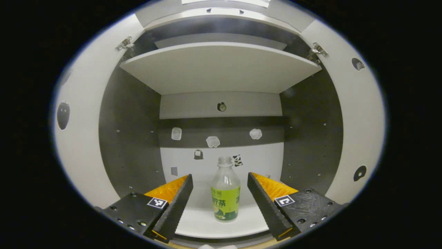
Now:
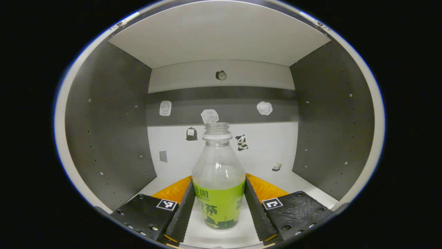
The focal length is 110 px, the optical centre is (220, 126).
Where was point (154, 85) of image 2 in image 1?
[164, 112]
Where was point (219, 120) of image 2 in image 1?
[220, 145]
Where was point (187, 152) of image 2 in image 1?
[195, 168]
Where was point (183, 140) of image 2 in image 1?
[191, 159]
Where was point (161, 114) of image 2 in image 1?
[173, 138]
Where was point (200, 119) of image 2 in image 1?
[205, 143]
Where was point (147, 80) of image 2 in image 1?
[158, 106]
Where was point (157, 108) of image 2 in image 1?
[169, 133]
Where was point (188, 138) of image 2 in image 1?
[195, 157]
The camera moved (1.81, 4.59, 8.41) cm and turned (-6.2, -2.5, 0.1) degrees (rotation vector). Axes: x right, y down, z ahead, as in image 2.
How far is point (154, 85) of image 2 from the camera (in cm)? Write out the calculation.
In image 1: (164, 112)
Lens distortion: too large to triangulate
Estimated depth ≈ 26.9 cm
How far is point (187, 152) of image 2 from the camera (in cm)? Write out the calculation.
In image 1: (195, 168)
Lens distortion: too large to triangulate
Estimated depth ≈ 28.5 cm
